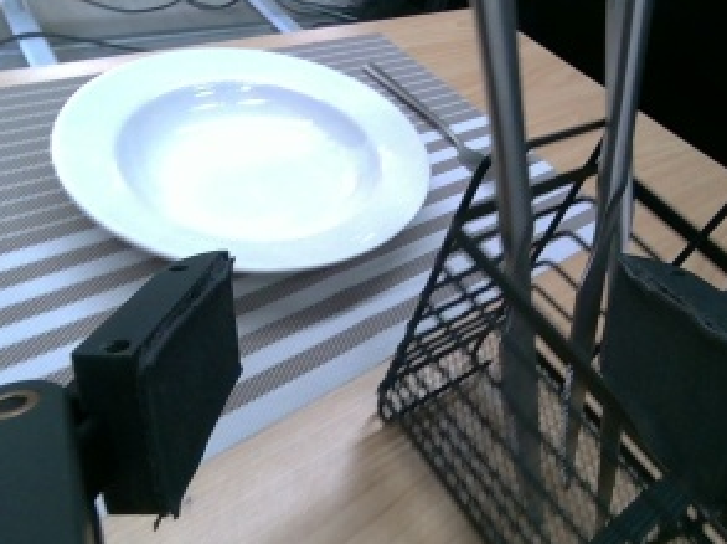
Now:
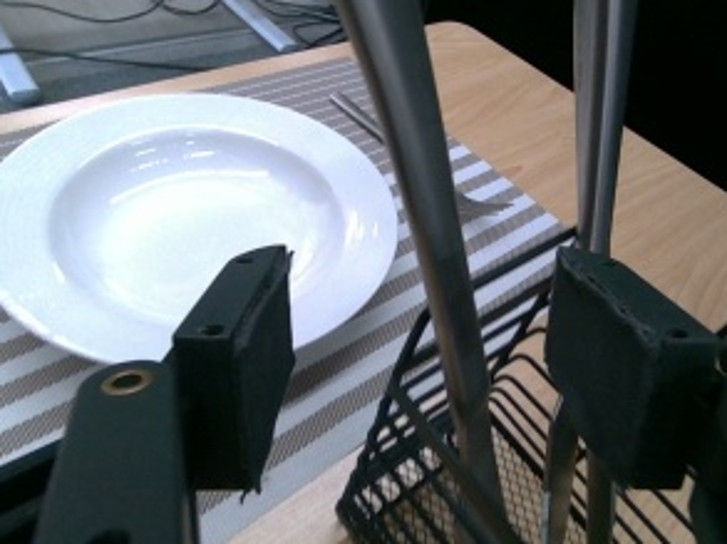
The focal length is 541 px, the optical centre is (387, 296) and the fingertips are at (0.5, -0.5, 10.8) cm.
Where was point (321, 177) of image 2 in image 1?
[359, 128]
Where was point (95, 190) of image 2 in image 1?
[158, 125]
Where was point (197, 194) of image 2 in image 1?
[247, 136]
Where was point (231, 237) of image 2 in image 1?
[278, 173]
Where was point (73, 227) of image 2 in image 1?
[139, 155]
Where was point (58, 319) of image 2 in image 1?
[135, 222]
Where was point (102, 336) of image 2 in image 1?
[172, 238]
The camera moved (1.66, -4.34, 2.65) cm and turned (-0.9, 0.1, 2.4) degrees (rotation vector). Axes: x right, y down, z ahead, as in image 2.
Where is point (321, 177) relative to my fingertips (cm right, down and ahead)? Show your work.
Same point in image 1: (359, 128)
Lens distortion: small
Corrected for the turn = (359, 128) rotated by (0.9, -0.1, -2.4) degrees = (351, 120)
Parallax in y = 120 - 177 = -57 px
Pixels from centre = 120 - 296 = -176 px
Depth = (focal length * move down - pixels from centre * move ahead) / parallax = (541 * (-4.34) - (-176) * 2.65) / (-57) = (-2347.94 - (-466.4)) / (-57) = -1881.54 / (-57) = 33.0 cm
Right of the camera = (x - centre x) * depth / focal length = (321 - 387) * 33.0 / 541 = -4.0 cm
Down from the camera = (y - centre y) * depth / focal length = (177 - 296) * 33.0 / 541 = -7.3 cm
From the fingertips = (right, down, depth) - fingertips = (-4.0, -7.3, 33.0) - (0.5, -0.5, 10.8) = (-4.5, -6.8, 22.2) cm
If I closed now, would that point be between the fingertips? no
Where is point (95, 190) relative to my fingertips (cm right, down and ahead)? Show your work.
Same point in image 1: (158, 125)
Lens distortion: small
Corrected for the turn = (158, 125) rotated by (0.9, -0.1, -2.4) degrees = (149, 125)
Parallax in y = 125 - 190 = -65 px
Pixels from centre = 125 - 296 = -171 px
Depth = (focal length * move down - pixels from centre * move ahead) / parallax = (541 * (-4.34) - (-171) * 2.65) / (-65) = (-2347.94 - (-453.15)) / (-65) = -1894.79 / (-65) = 29.2 cm
Right of the camera ≈ -15.9 cm
Down from the camera ≈ -5.8 cm
From the fingertips = (right, down, depth) - fingertips = (-15.9, -5.8, 29.2) - (0.5, -0.5, 10.8) = (-16.4, -5.3, 18.4) cm
If I closed now, would that point be between the fingertips? no
